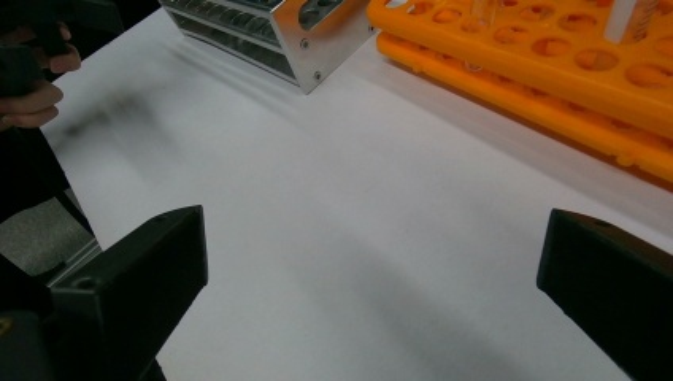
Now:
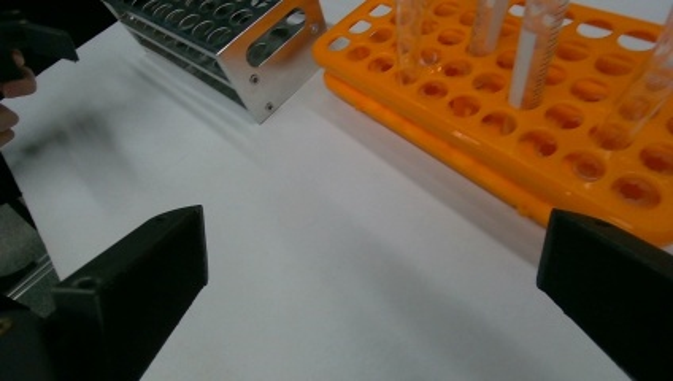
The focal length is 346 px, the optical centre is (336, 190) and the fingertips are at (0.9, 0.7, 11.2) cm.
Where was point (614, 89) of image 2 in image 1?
out of view
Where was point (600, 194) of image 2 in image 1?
out of view
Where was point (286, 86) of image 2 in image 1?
[334, 55]
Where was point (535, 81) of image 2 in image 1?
[643, 12]
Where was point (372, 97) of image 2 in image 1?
[434, 53]
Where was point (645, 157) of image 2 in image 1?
out of view
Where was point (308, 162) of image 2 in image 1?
[362, 128]
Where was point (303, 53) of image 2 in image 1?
[354, 20]
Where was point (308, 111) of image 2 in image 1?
[359, 79]
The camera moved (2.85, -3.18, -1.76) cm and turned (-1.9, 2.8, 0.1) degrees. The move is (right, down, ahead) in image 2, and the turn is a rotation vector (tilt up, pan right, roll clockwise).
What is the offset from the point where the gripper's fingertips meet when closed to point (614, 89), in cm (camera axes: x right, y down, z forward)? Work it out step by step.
Same point in image 1: out of view, so can't triangulate
Depth by eye: about 17.9 cm
Right of the camera: about 14.6 cm
Down from the camera: about -5.3 cm
Offset = (right, down, depth) - fingertips = (14.6, -5.3, 17.9) - (0.9, 0.7, 11.2) = (13.7, -6.0, 6.7) cm
Between the fingers? no
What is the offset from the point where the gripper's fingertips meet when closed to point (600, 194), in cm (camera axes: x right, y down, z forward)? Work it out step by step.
Same point in image 1: out of view, so can't triangulate
Depth by eye: about 15.2 cm
Right of the camera = (x - centre x) * depth / focal length = (600 - 336) * 15.2 / 346 = 11.6 cm
Down from the camera = (y - centre y) * depth / focal length = (194 - 190) * 15.2 / 346 = 0.2 cm
Offset = (right, down, depth) - fingertips = (11.6, 0.2, 15.2) - (0.9, 0.7, 11.2) = (10.7, -0.5, 4.0) cm
Between the fingers? no
